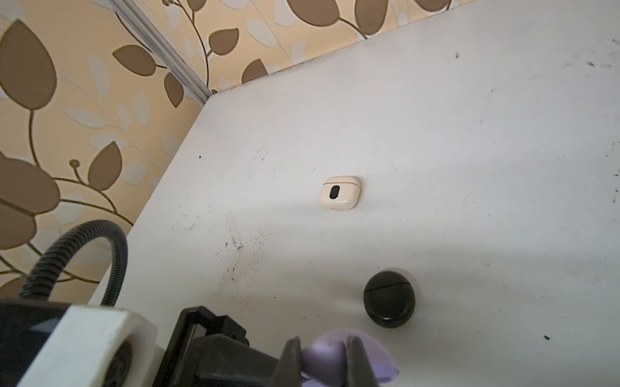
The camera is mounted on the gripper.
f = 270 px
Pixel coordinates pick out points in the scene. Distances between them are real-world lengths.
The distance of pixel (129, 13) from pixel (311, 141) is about 59 centimetres.
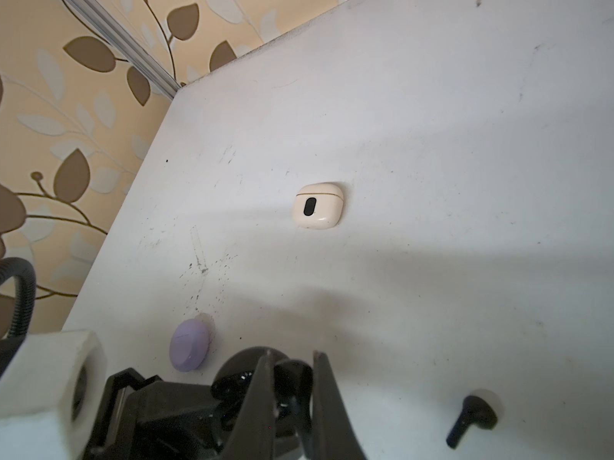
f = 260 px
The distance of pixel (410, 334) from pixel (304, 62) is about 40 centimetres.
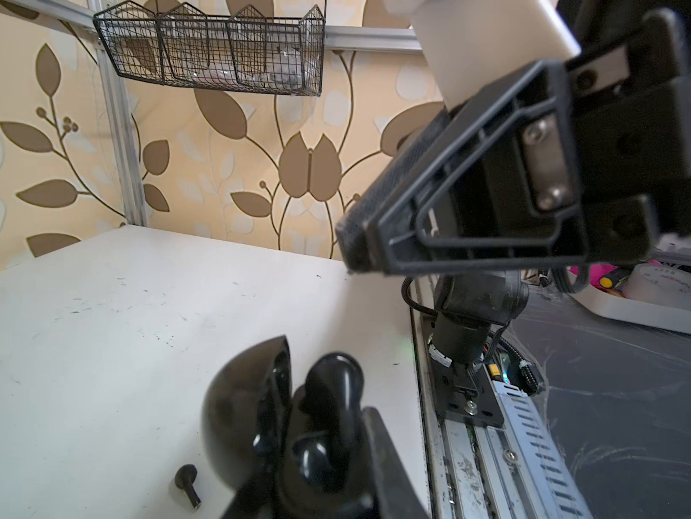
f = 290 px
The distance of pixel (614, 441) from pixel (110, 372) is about 56 centimetres.
